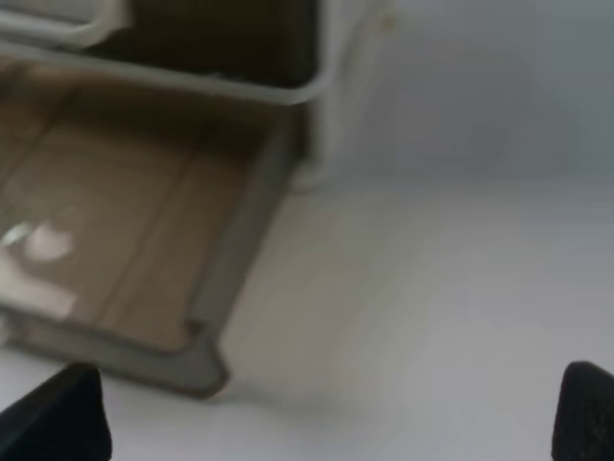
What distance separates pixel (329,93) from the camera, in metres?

Roughly 0.336 metres from the viewpoint.

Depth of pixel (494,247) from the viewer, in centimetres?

I'd estimate 36.8 centimetres.

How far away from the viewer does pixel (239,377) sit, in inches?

It's 13.3 inches away.

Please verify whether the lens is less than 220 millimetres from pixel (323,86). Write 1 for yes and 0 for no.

0

